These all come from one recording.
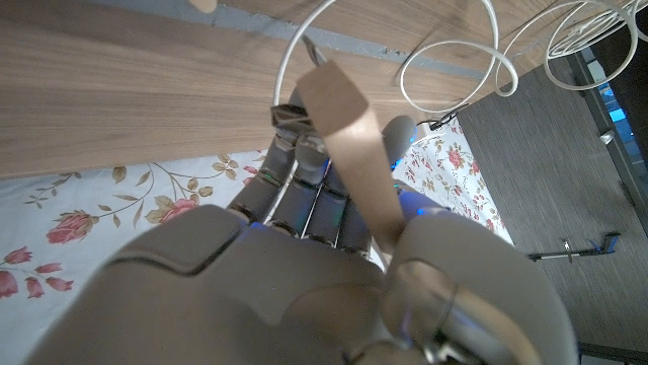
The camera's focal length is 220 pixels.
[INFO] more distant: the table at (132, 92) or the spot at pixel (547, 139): spot at pixel (547, 139)
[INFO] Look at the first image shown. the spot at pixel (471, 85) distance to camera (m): 0.551
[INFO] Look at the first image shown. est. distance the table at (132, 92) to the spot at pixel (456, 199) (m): 0.895
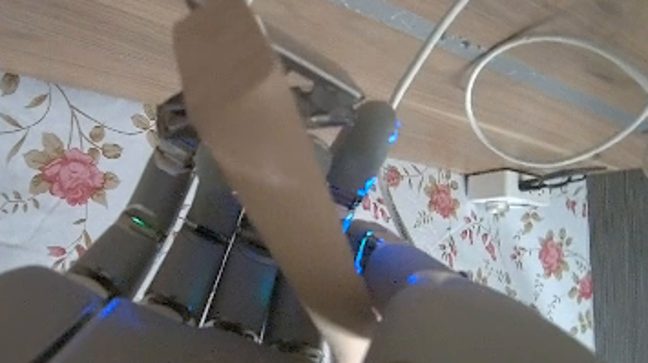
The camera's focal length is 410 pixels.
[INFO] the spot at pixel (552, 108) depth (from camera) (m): 0.507
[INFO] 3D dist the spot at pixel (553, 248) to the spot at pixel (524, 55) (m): 0.676
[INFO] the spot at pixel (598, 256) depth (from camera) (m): 1.885
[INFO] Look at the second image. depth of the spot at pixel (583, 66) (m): 0.410
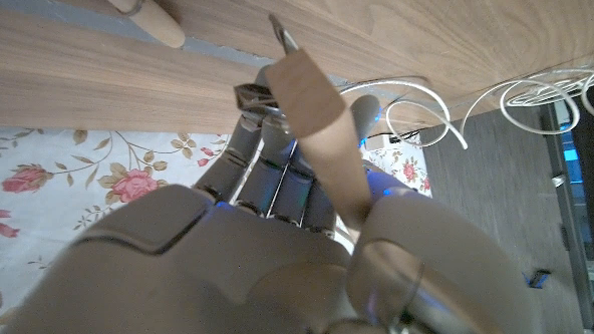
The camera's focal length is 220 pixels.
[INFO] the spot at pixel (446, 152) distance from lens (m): 1.790
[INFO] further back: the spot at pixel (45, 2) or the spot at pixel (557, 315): spot at pixel (557, 315)
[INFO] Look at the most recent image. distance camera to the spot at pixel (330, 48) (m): 0.225
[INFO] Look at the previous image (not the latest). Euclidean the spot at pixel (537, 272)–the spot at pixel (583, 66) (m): 0.606
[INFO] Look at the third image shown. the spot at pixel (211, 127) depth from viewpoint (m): 0.415
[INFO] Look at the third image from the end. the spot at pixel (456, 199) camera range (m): 0.818
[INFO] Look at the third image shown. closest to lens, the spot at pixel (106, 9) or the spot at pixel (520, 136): spot at pixel (106, 9)
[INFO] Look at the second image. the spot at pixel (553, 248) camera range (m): 0.944
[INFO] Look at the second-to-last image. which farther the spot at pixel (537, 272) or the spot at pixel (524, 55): spot at pixel (537, 272)
